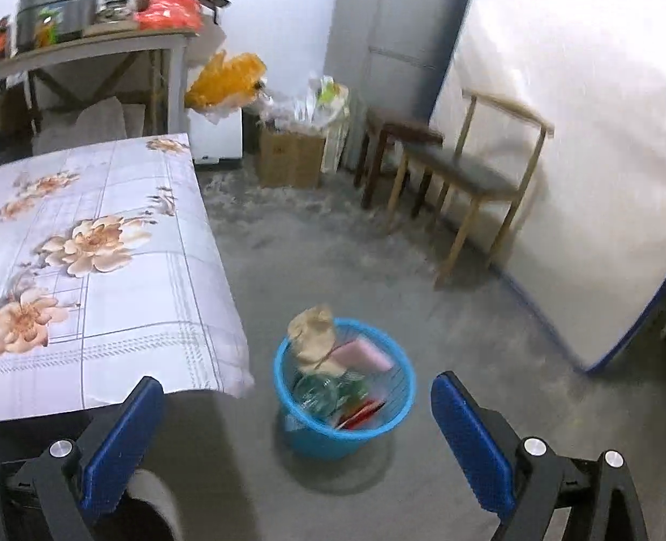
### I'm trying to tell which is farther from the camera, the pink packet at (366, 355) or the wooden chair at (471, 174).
wooden chair

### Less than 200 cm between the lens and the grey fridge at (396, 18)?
Yes.

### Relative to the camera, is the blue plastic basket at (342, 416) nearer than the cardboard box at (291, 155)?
Yes.

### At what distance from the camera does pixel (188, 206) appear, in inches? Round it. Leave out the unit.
15

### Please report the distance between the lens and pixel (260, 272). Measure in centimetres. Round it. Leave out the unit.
104

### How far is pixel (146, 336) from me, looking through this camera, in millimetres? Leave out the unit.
210

